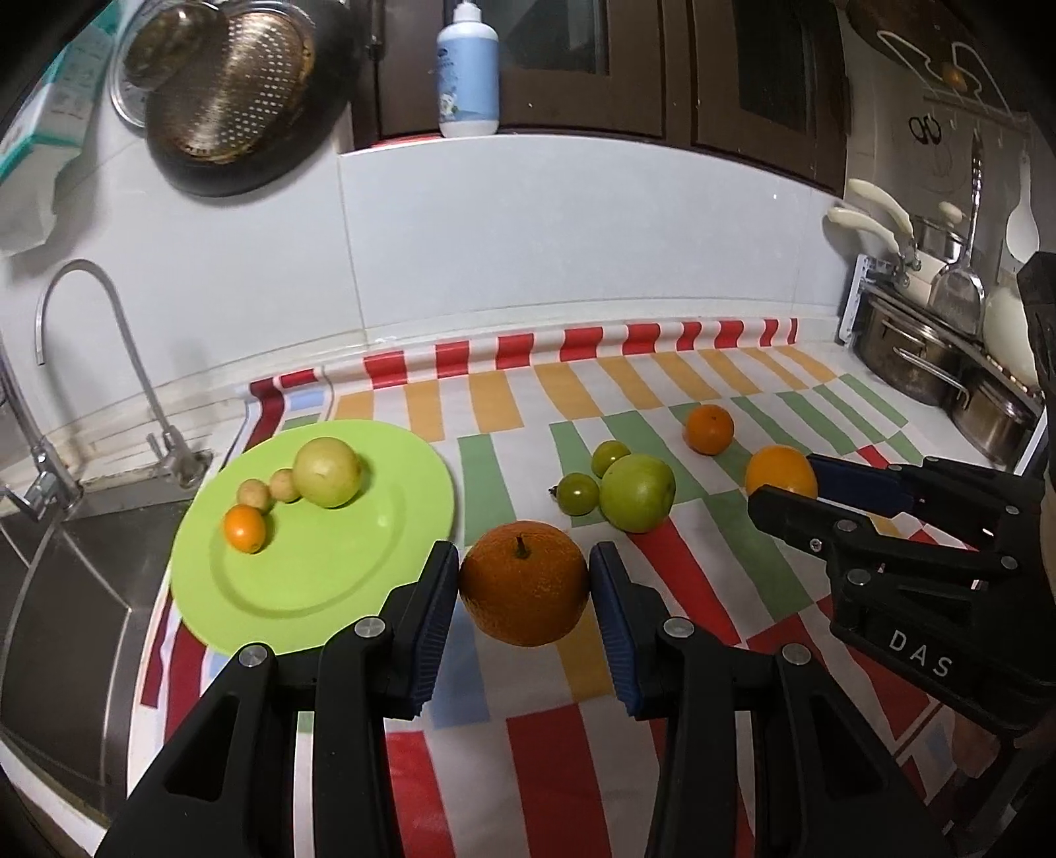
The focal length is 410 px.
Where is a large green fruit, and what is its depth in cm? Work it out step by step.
Pixel: (635, 484)
Edges: (633, 533), (641, 454)
Size in pixels = √((641 − 633)² + (533 − 454)²) = 79 px
Real size ≈ 4.8 cm
Distance from the camera = focal length × real size / size in pixels = 410 × 4.8 / 79 = 24.9 cm
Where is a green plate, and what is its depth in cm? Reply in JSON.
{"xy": [324, 570], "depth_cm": 22.5}
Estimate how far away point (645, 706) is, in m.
0.06
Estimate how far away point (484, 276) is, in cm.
38.8
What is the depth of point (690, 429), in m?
0.31
